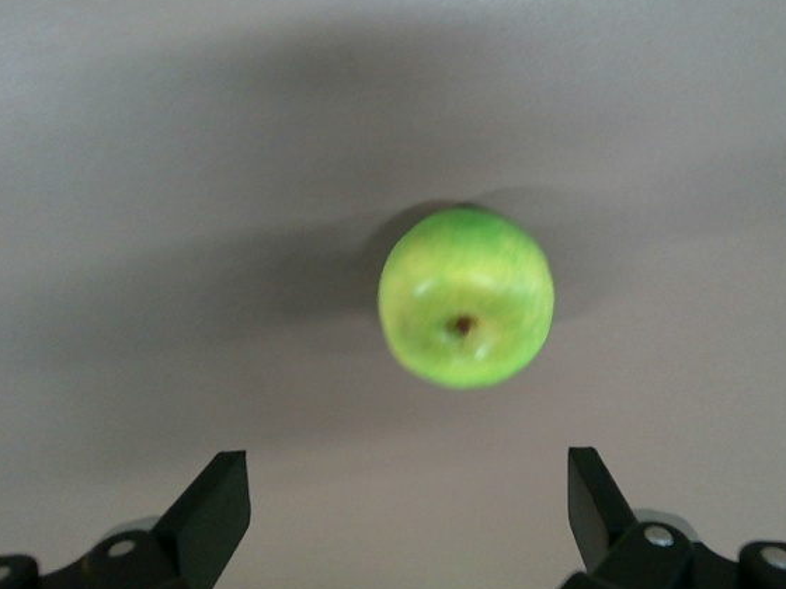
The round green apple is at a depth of 9.3 inches.
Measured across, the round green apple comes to 3.2 inches.
